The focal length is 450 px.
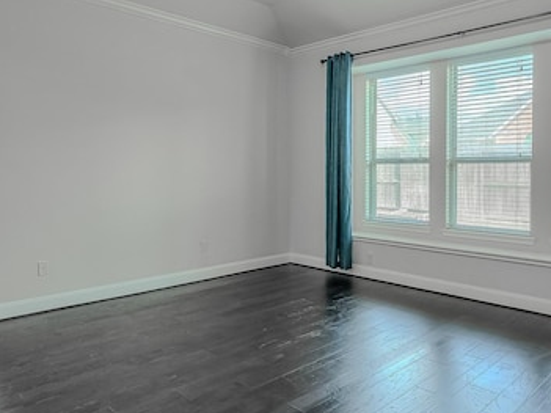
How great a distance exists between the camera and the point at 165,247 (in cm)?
502

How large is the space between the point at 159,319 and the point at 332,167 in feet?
8.50

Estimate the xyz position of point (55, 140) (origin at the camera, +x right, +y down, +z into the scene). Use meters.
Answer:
(-1.91, -0.60, 4.26)

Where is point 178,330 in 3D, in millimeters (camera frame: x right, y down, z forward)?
(-729, 960, 3705)

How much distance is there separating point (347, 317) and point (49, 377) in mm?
2132

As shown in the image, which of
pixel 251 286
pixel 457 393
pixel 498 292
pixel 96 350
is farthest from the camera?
pixel 251 286

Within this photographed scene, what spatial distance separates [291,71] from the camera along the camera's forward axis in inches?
237

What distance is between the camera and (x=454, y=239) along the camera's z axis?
4.55 m

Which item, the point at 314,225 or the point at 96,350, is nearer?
the point at 96,350

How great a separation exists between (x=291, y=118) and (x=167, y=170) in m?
1.90

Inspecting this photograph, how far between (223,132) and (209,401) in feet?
11.4

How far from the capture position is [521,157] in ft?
13.1

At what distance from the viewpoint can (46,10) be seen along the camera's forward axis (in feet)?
13.5

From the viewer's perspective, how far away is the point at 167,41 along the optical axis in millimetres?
4861

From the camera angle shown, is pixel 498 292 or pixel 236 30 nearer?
pixel 498 292

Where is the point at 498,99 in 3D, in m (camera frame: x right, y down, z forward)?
(2.23, -1.07, 4.13)

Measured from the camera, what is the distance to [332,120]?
5.34m

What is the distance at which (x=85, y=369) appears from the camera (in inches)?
121

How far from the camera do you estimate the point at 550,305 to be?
3.67 m

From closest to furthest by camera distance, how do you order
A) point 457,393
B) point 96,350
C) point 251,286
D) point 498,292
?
point 457,393 → point 96,350 → point 498,292 → point 251,286

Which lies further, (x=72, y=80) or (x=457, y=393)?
(x=72, y=80)

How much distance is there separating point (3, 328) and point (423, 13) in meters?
4.69

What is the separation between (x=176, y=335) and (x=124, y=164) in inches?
75.9
